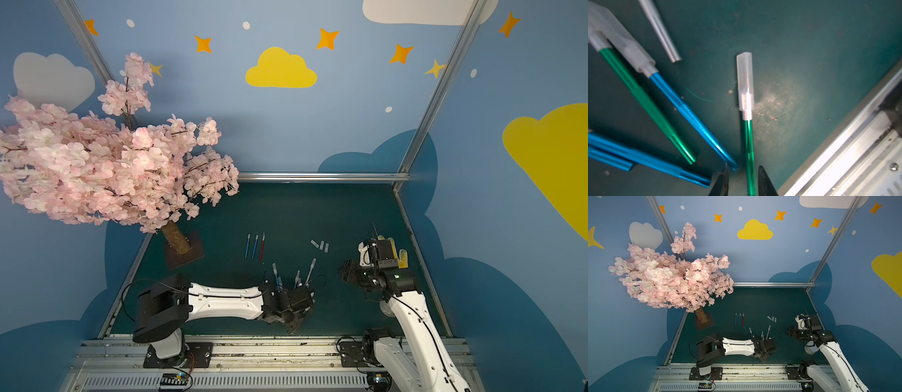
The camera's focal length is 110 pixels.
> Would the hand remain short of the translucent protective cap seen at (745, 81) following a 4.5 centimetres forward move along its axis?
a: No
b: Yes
a: No
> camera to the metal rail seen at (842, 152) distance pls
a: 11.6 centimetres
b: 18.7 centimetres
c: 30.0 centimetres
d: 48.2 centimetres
a: 11.6 centimetres
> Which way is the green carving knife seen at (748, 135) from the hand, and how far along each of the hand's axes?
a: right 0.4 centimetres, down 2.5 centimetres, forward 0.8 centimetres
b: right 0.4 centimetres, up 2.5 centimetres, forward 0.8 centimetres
b: right 0.4 centimetres, up 2.5 centimetres, forward 0.8 centimetres
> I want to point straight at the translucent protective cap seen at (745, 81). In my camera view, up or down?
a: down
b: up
b: up
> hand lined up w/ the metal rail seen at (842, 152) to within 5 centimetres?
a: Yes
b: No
b: No
